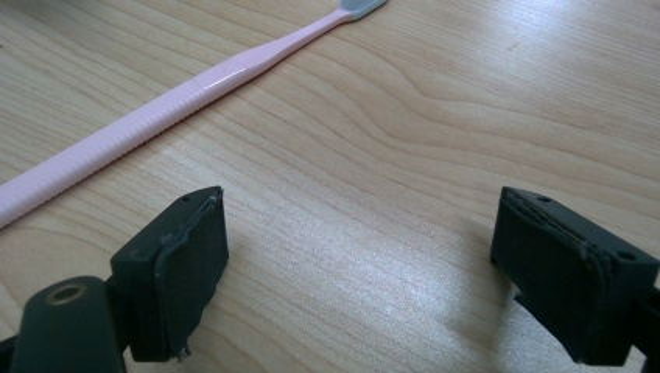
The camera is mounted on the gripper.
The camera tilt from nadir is 28 deg.
